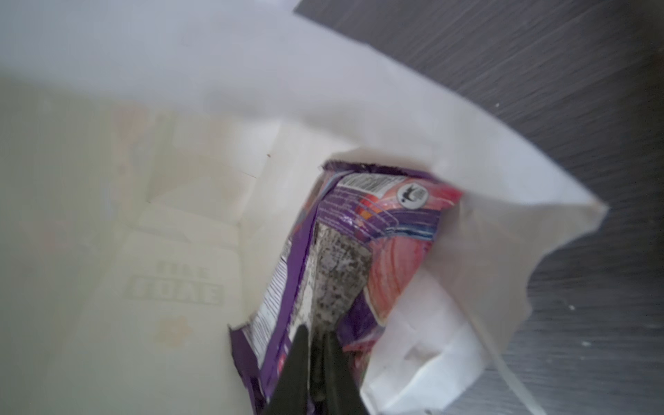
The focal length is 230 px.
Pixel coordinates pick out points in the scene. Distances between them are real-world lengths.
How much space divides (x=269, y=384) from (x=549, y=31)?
22.6 centimetres

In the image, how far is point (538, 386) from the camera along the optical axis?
112 millimetres

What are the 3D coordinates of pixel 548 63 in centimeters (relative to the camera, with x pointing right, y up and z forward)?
(11.7, 6.9, 11.8)

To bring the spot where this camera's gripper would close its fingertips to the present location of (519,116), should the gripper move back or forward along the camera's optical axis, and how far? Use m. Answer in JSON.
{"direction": "forward", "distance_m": 0.030}

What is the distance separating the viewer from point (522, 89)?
0.408ft

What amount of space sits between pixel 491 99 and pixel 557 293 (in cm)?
10.0

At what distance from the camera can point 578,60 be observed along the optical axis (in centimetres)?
11.1

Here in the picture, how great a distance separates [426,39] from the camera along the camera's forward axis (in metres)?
0.16

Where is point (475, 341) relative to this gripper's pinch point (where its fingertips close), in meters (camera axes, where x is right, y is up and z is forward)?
(0.087, -0.018, 0.033)

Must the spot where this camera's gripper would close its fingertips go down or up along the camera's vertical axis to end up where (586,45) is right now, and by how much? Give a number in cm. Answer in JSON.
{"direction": "up", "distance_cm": 12.3}

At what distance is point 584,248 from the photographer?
10.5 cm

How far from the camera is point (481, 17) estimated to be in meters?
0.14

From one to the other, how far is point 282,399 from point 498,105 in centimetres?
16.6

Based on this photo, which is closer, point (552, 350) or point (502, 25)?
point (552, 350)

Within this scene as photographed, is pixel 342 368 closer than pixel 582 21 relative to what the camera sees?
Yes

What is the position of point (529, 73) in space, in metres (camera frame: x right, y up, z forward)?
(0.112, 0.067, 0.123)

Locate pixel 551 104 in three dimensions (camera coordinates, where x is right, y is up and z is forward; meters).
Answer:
(0.116, 0.049, 0.116)

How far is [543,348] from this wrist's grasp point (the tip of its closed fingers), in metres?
0.11

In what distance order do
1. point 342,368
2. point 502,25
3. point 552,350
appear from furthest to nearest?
point 502,25 > point 552,350 > point 342,368

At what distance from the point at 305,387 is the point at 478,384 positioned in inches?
4.68

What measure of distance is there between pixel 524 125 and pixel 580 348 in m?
0.10

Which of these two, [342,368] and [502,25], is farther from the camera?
[502,25]

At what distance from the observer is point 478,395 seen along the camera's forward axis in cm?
12.7

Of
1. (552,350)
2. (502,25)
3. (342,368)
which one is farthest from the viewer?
(502,25)

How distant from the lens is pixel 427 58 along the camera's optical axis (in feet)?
0.53

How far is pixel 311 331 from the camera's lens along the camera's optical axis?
85 mm
